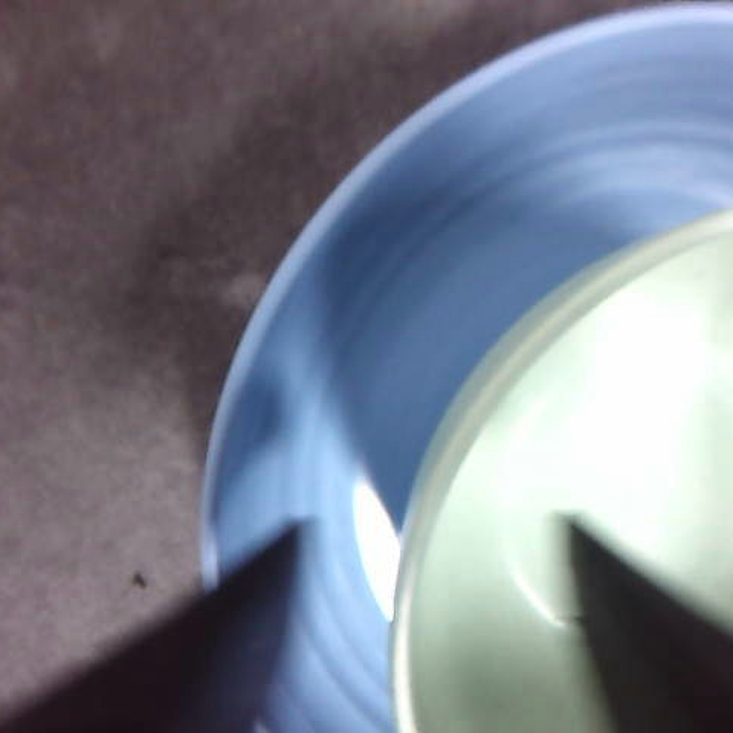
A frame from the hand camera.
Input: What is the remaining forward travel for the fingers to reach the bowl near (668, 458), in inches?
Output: 1.6
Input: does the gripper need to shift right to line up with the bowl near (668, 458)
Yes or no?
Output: yes
